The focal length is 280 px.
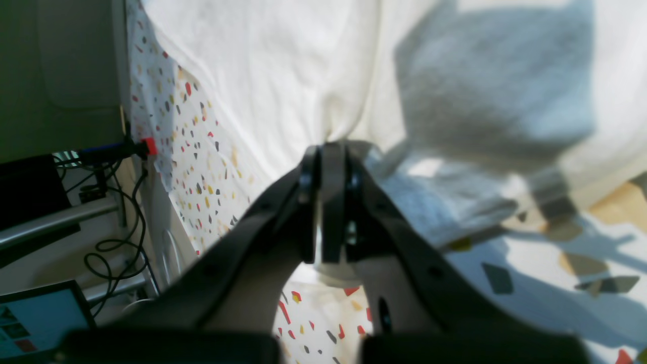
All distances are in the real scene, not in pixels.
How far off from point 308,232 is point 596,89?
9.2 cm

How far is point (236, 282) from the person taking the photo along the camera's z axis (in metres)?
0.061

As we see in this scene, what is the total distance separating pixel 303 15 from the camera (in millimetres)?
140

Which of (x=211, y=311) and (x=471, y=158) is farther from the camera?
(x=471, y=158)

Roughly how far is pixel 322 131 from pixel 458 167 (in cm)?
6.0

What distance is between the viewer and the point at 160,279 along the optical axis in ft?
2.388

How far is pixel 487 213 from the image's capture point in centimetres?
10.0

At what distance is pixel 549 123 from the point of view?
0.080m

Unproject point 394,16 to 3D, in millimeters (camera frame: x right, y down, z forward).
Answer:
(25, -65, 106)

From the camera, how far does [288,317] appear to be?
23.7cm

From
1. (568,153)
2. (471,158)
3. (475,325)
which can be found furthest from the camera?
(471,158)

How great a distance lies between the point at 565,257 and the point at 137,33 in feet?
1.582

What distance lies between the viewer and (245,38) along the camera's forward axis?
0.181 meters

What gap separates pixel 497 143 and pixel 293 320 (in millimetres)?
208

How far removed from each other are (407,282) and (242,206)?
0.694 feet

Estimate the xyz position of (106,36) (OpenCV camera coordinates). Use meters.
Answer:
(-0.353, -0.237, 0.430)

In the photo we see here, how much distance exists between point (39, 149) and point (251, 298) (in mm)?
624

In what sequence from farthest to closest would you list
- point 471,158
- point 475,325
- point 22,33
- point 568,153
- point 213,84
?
point 22,33 → point 213,84 → point 471,158 → point 568,153 → point 475,325

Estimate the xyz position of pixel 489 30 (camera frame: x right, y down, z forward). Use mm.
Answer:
(50, -48, 85)

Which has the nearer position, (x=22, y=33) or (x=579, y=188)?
(x=579, y=188)

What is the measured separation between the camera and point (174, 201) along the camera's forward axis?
42.9cm

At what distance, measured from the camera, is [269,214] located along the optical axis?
0.083 m

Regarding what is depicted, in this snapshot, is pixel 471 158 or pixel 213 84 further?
pixel 213 84
